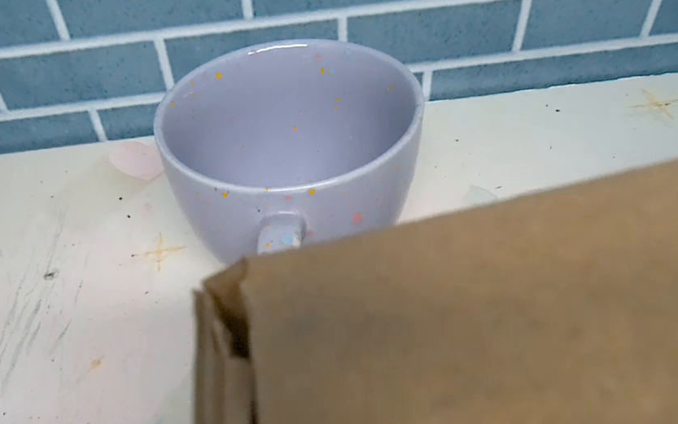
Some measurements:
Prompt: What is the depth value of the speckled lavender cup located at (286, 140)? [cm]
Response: 32 centimetres.

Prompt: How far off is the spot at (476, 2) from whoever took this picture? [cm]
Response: 42 centimetres.

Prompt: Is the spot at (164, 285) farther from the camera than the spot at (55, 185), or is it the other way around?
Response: The spot at (55, 185).

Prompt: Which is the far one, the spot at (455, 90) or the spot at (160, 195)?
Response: The spot at (455, 90).

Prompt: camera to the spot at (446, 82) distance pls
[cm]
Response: 45 centimetres.

